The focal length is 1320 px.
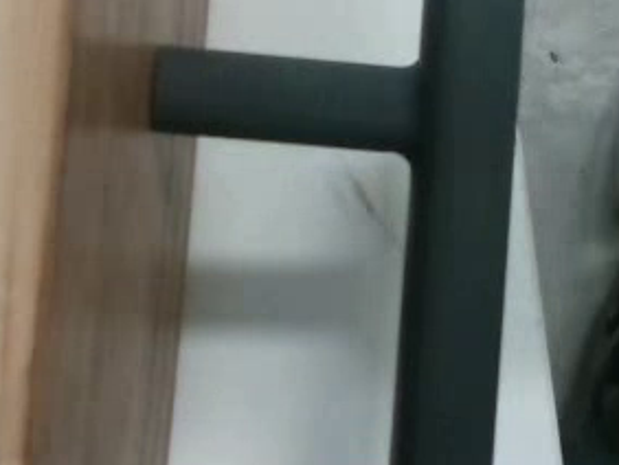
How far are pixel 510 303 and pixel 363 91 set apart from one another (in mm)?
117

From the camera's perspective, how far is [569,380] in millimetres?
865

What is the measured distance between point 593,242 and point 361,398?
63.0 centimetres

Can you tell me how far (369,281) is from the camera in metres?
0.279

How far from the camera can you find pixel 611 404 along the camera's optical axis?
0.743 meters

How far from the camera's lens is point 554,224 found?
883 mm

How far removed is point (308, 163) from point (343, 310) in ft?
0.105

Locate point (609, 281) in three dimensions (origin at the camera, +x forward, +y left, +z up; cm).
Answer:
(87.5, -20.0, -3.3)

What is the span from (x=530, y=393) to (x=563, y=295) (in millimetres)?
617

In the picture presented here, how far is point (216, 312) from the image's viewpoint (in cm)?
28.1

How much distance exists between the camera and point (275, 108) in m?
0.169

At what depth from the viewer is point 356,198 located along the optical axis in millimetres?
281

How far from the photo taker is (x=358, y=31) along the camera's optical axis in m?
0.284

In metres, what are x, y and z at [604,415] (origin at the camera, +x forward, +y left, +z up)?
(0.745, -0.168, -0.105)

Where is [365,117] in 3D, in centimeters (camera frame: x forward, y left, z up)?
(16.8, -0.7, 1.5)

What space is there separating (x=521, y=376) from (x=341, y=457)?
4.1 cm

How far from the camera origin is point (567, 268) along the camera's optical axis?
34.62 inches

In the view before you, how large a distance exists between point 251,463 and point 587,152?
0.650 m
